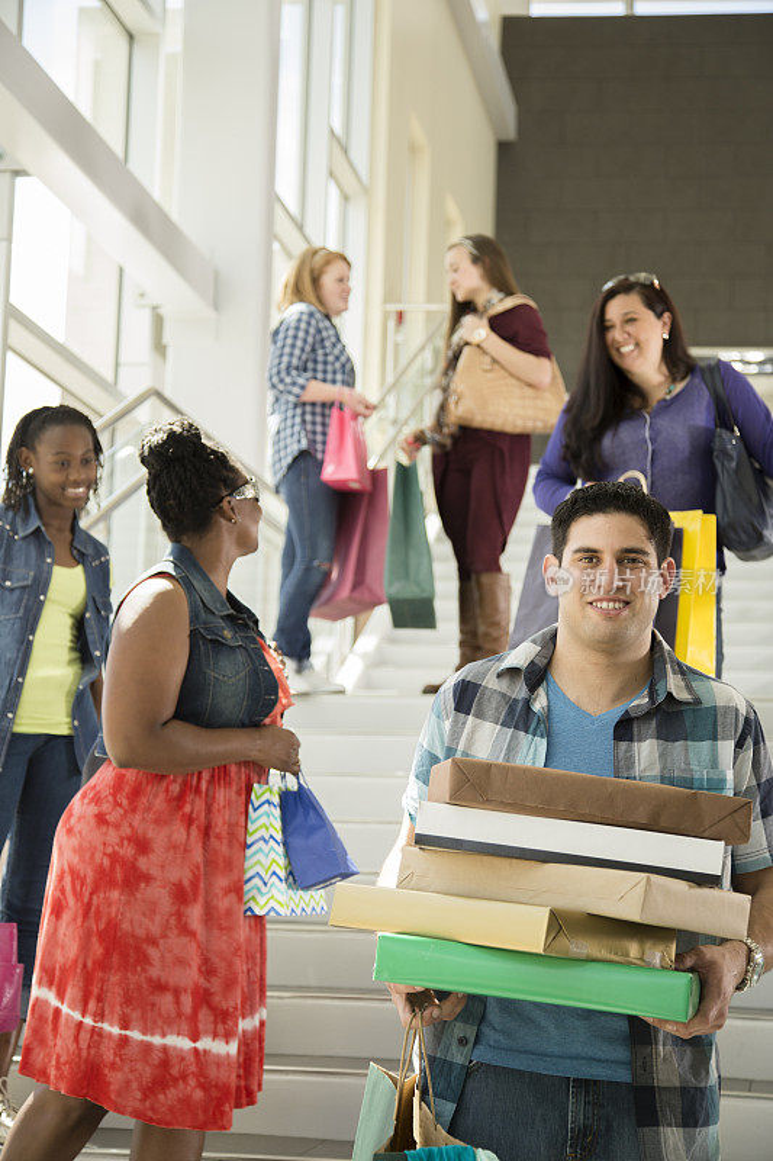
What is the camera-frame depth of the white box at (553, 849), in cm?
323.0
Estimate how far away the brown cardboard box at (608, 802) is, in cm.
324.9
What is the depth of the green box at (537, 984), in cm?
322.8
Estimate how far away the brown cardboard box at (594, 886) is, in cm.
321.5
